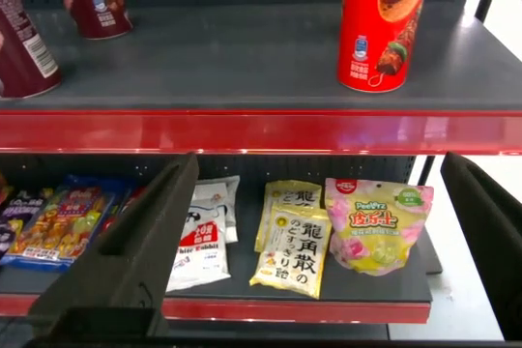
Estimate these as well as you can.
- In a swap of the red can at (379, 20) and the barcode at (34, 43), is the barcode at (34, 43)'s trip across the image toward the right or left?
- Right.
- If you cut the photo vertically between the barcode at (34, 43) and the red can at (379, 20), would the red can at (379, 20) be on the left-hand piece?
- No.
